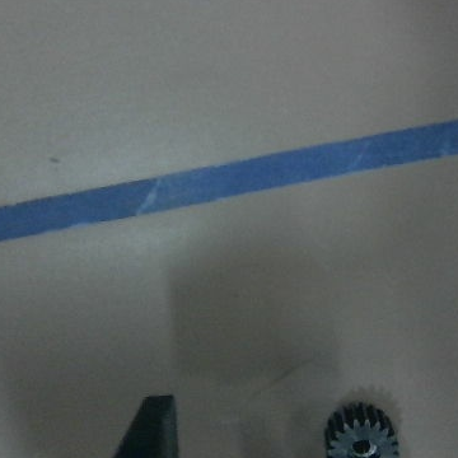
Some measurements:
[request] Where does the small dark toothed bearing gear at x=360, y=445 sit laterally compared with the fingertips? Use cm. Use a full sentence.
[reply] Compared with the fingertips, the small dark toothed bearing gear at x=360, y=445 sits off to the side by 0.8 cm to the right.
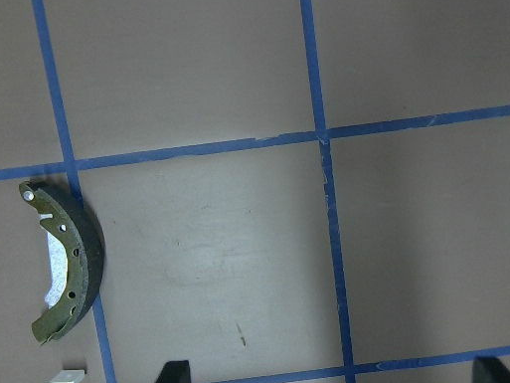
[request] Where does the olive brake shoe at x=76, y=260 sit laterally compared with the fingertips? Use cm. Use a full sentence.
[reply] Compared with the fingertips, the olive brake shoe at x=76, y=260 sits off to the side by 21.8 cm to the left.
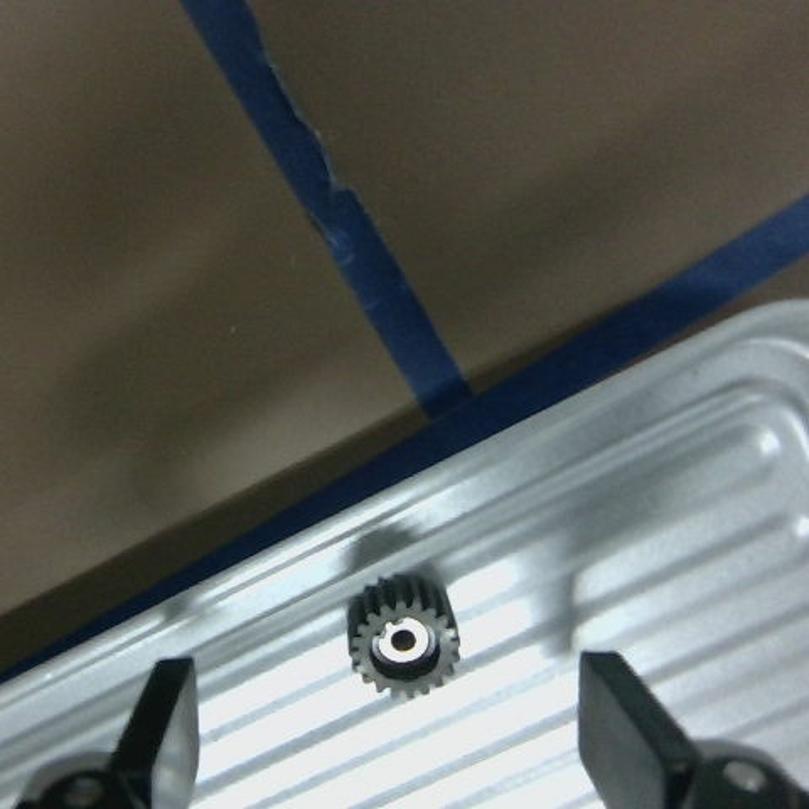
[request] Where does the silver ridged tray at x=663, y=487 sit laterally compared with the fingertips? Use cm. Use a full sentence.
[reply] Compared with the fingertips, the silver ridged tray at x=663, y=487 sits off to the side by 5.4 cm to the right.
